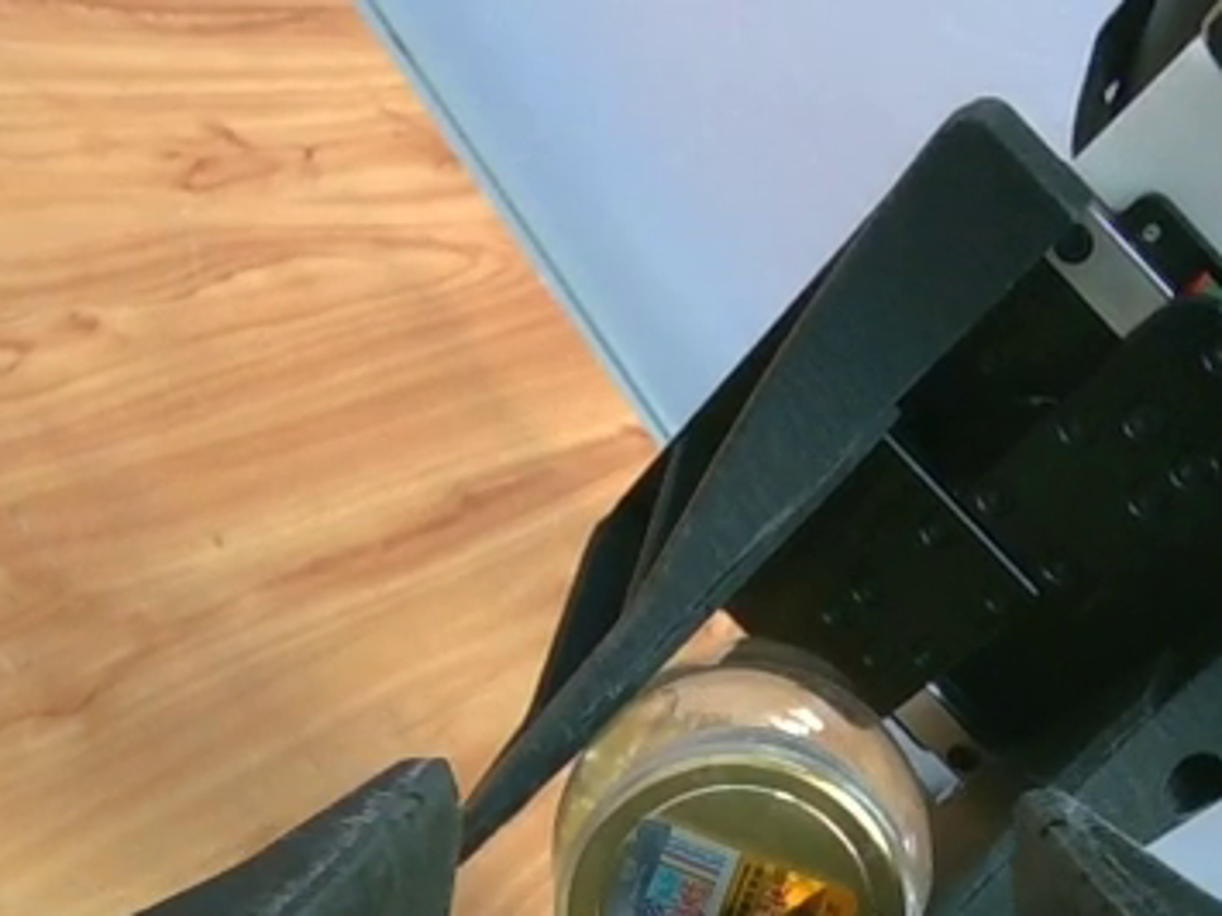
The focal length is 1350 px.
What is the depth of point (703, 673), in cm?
17.7
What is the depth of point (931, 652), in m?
0.23
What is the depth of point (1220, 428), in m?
0.19
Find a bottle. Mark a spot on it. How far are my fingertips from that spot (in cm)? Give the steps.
Where the fingertips would meet: at (730, 813), depth: about 14.9 cm
Bottle: at (741, 824), depth: about 14.3 cm
Forward = object depth - fingertip depth = 14.3 - 14.9 = -0.6 cm
Right of the fingertips: about 0.1 cm
Down from the fingertips: about 0.0 cm
Distance = sqrt(forward^2 + right^2 + down^2) = sqrt((-0.6)^2 + 0.1^2 + 0.0^2) = 0.6 cm
